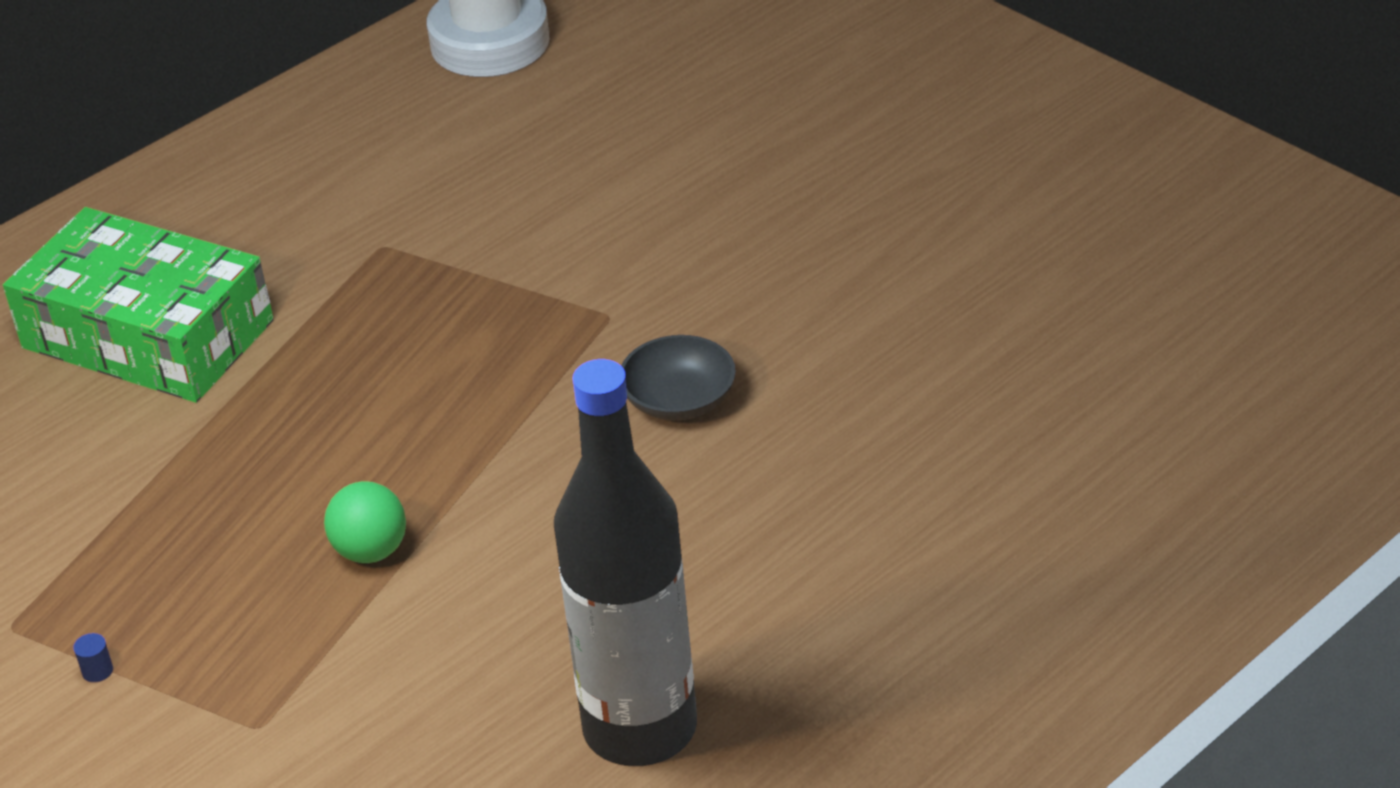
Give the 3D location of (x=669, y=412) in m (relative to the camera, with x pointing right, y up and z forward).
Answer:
(-0.022, -0.013, 1.907)

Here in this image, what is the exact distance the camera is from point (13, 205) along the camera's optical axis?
11.251 ft

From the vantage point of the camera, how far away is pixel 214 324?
6.487 ft

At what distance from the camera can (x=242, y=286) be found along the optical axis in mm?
1998

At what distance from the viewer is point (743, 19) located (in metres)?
2.328

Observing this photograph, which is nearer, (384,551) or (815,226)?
(384,551)

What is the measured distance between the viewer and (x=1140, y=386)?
1.932 m

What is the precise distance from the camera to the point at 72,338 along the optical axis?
2005 millimetres

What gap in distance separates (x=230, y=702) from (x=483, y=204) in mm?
553

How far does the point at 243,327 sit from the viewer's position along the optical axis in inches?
79.32

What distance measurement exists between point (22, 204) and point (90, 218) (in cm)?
143.5

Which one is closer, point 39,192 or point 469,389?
point 469,389

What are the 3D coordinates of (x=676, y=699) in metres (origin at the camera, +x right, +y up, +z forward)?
(-0.015, -0.194, 1.665)

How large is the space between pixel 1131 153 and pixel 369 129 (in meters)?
0.642

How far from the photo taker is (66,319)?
1.993m

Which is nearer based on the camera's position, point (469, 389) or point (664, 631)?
point (664, 631)

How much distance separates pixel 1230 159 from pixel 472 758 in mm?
836

